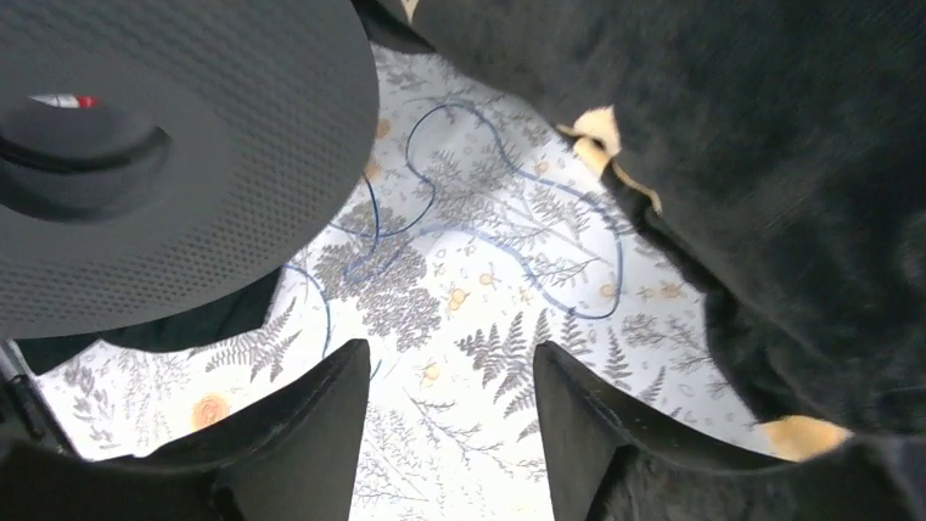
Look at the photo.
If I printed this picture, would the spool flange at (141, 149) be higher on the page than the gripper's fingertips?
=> yes
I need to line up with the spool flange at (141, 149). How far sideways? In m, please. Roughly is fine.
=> left 0.10 meters
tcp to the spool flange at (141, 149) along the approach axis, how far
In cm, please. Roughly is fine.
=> 6 centimeters
